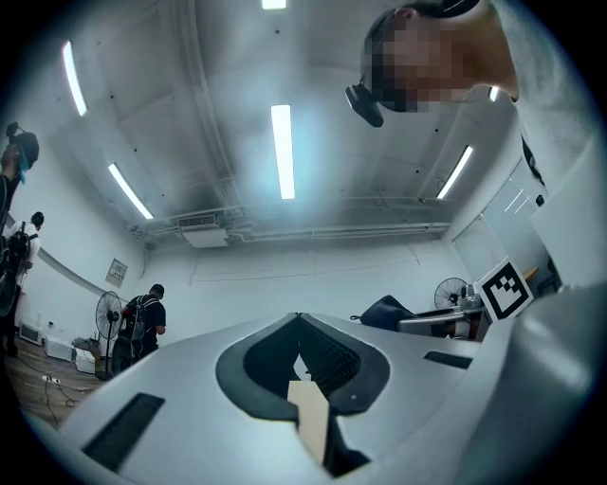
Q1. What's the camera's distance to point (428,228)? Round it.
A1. 2.8 meters

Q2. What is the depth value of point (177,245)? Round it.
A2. 3.1 meters

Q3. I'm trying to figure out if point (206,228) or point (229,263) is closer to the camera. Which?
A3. Point (206,228)

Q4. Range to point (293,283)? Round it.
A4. 2.6 meters

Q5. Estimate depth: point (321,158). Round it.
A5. 2.5 meters

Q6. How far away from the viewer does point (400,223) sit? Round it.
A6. 2.8 meters

